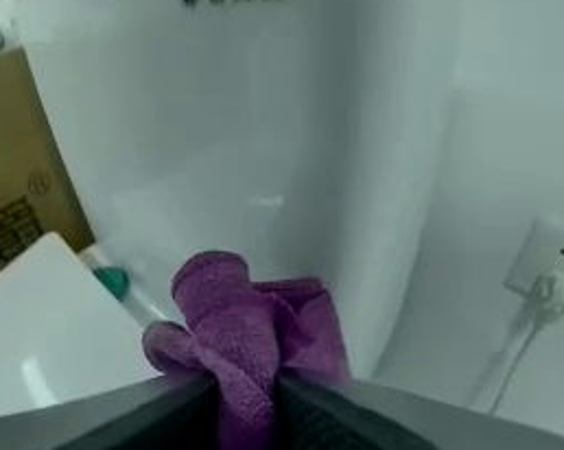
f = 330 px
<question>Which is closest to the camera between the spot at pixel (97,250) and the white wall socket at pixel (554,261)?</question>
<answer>Should be the white wall socket at pixel (554,261).</answer>
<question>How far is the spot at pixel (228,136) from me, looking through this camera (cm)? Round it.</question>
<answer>The spot at pixel (228,136) sits about 14 cm away.</answer>
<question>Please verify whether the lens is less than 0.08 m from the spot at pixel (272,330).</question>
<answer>Nope.</answer>
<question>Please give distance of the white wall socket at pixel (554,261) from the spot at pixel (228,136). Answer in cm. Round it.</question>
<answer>32 cm or so.</answer>
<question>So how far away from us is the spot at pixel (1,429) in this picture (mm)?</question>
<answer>52 mm.</answer>
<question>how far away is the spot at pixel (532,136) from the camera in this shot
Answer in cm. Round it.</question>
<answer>Somewhere near 24 cm.</answer>
